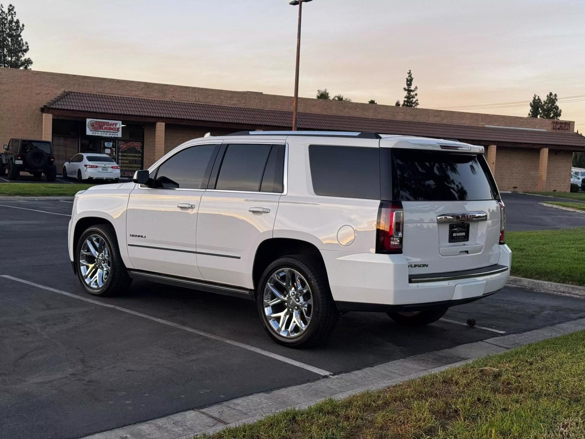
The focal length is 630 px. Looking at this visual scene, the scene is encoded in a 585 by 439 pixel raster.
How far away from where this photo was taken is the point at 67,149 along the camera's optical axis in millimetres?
36906

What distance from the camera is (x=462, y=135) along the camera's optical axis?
4581 centimetres

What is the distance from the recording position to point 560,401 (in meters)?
4.21

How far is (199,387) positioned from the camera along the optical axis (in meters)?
4.90

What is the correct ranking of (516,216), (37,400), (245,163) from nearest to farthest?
(37,400)
(245,163)
(516,216)

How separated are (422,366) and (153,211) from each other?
137 inches

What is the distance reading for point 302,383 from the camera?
16.6 ft

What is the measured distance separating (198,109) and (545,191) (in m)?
28.0

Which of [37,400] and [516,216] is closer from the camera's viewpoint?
[37,400]

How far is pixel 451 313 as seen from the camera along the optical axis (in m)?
7.96

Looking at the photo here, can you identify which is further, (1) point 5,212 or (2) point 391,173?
(1) point 5,212

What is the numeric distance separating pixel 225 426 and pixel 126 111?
3356cm

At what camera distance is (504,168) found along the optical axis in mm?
49156

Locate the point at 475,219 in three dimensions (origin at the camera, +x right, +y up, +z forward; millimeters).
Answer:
(1744, -4, 6023)

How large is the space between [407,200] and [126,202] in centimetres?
361

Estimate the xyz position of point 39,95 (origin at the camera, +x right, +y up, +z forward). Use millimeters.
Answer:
(-14101, 6876, 35219)

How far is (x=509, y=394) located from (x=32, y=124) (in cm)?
3542

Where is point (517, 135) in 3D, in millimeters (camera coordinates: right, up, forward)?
(17334, 6476, 48750)

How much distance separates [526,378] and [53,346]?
13.3 ft

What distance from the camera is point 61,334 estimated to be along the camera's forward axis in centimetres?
618

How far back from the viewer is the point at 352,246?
5555mm

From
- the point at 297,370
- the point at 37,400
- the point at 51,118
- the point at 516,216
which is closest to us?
the point at 37,400

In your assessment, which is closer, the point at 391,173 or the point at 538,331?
the point at 391,173
